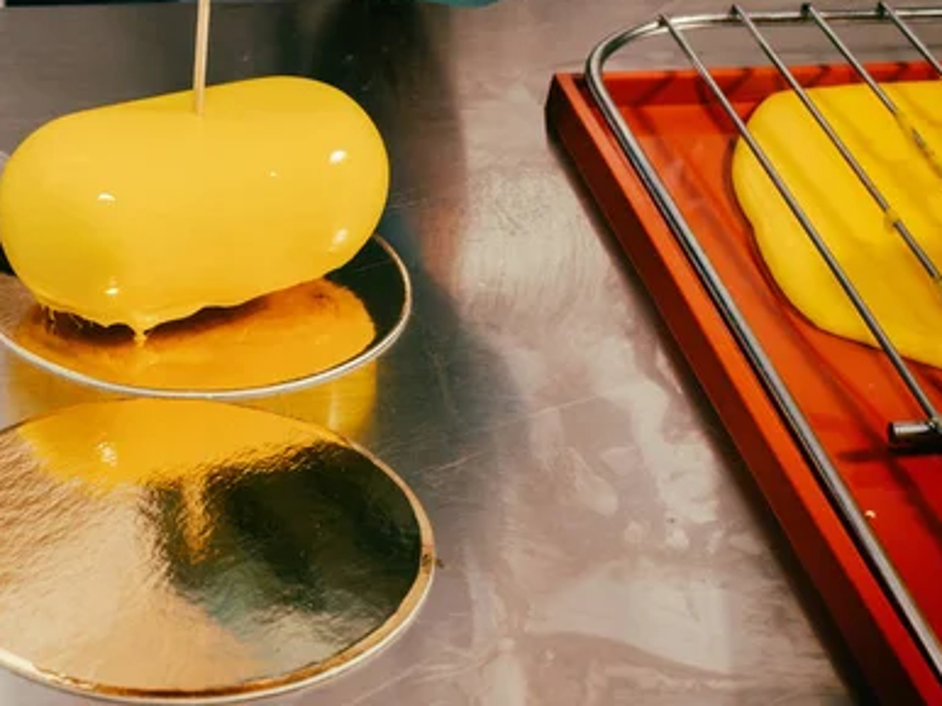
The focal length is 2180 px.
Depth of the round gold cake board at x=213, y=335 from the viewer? 426 millimetres.
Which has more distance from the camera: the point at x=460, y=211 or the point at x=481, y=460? The point at x=460, y=211.
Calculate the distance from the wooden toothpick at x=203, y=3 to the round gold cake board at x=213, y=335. 65 millimetres.
